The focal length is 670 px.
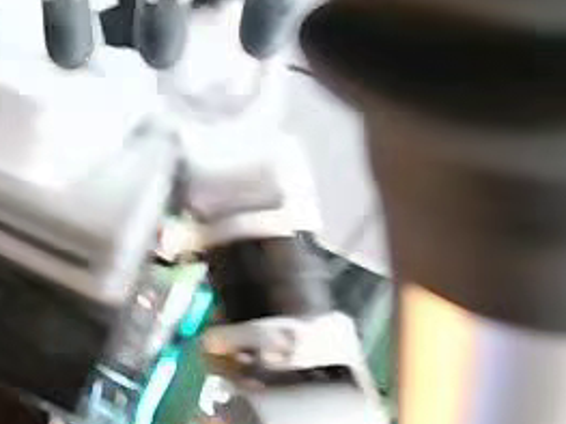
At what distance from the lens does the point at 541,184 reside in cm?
7.3

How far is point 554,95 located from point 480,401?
0.05 m

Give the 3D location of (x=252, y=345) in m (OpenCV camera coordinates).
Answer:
(-0.015, 0.067, 0.340)

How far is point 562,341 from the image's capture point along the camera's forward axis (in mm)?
89

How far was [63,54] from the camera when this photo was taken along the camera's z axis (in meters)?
0.17

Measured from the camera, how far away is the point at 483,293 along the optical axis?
0.09 meters

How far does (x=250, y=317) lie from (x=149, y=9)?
205 millimetres

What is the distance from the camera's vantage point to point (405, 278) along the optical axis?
96mm

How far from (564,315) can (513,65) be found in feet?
0.11

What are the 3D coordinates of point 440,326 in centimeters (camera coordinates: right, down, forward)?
(2.0, 1.5, 9.6)

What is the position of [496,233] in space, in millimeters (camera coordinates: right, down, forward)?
(22, 3, 80)

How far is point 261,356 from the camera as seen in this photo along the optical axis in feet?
1.11

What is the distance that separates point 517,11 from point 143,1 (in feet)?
0.41

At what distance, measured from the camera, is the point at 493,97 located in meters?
0.07

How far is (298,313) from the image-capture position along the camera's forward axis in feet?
1.12

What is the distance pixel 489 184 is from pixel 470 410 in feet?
0.13

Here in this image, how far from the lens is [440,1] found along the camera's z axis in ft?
0.22
